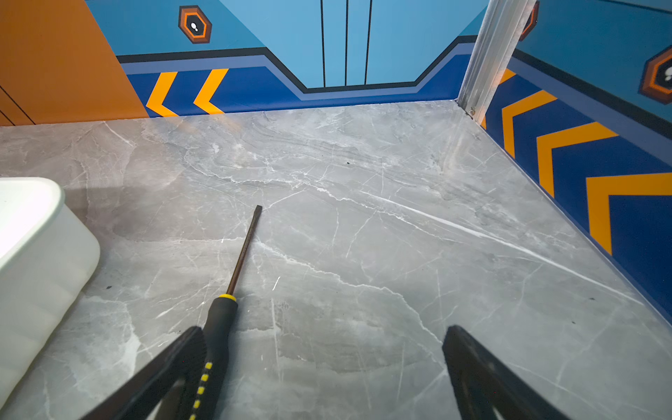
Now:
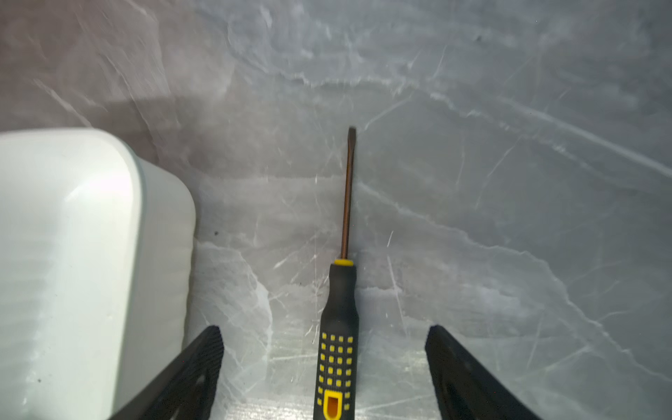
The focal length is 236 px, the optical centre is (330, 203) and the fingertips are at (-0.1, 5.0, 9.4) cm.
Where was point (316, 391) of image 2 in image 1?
out of view
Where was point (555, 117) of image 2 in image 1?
[395, 201]
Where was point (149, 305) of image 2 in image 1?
out of view
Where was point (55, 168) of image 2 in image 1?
out of view
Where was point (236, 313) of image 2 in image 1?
[90, 373]
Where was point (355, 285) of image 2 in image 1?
[234, 327]
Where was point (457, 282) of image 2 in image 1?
[330, 317]
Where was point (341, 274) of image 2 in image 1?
[222, 304]
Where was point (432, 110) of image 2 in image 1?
[318, 197]
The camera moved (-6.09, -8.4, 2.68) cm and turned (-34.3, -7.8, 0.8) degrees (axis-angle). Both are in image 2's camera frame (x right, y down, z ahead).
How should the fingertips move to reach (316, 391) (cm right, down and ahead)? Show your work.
Match in image 1: out of view, so can't triangulate
Estimated depth ≈ 14.9 cm
Right of the camera ≈ -0.8 cm
Down from the camera ≈ 11.1 cm
From the fingertips = (right, down, depth) - fingertips = (-0.8, 11.1, 14.9) - (-0.1, 5.0, 9.4) = (-0.7, 6.1, 5.5) cm
Between the fingers? no
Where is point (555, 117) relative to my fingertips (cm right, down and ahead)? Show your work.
Match in image 1: (395, 201)
Lens distortion: small
Without the rotation = (395, 201) rotated by (34.3, 7.8, -0.8) degrees = (450, 32)
Shift in x = 450 - 555 = -105 px
Pixels from centre = 450 - 330 = 120 px
Depth = (focal length * move right - pixels from centre * move ahead) / shift = (236 * (-6.09) - 120 * 2.68) / (-105) = (-1437.24 - 321.6) / (-105) = -1758.84 / (-105) = 16.8 cm
Right of the camera ≈ 16.1 cm
Down from the camera ≈ -5.8 cm
From the fingertips = (right, down, depth) - fingertips = (16.1, -5.8, 16.8) - (-0.1, 5.0, 9.4) = (16.2, -10.8, 7.4) cm
Between the fingers? no
